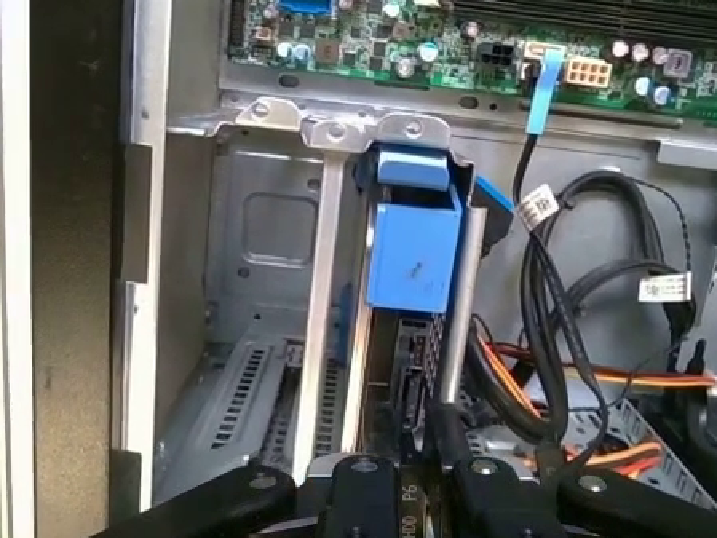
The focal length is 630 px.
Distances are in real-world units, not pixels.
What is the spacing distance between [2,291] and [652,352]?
0.340 metres

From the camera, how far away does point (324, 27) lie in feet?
0.907

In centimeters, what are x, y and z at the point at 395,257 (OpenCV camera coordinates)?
(0.9, -0.3, 15.7)

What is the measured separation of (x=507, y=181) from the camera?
1.000ft

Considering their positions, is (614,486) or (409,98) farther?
(409,98)

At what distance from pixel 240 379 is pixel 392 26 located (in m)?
0.169

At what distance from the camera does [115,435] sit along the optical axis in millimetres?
157

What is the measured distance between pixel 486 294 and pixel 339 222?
0.174 metres

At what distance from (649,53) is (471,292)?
6.83 inches

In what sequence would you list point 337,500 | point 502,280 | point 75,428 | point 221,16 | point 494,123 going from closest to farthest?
1. point 337,500
2. point 75,428
3. point 221,16
4. point 494,123
5. point 502,280

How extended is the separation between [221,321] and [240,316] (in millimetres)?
10

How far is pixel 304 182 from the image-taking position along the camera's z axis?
1.010ft

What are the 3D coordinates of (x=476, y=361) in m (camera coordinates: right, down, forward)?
(0.042, 0.033, 0.224)

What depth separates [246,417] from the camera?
24.6 cm

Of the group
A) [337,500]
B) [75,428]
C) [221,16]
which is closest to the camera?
[337,500]

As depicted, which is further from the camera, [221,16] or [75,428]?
[221,16]

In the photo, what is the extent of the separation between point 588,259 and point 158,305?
232 millimetres

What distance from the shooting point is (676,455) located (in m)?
0.273

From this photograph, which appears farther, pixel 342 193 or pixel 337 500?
pixel 342 193

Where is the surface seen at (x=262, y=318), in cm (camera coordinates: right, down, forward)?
(-4.9, 2.5, 32.5)

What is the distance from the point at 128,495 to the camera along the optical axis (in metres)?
0.164

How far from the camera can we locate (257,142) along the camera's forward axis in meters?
0.302

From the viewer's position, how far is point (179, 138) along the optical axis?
14.9 centimetres
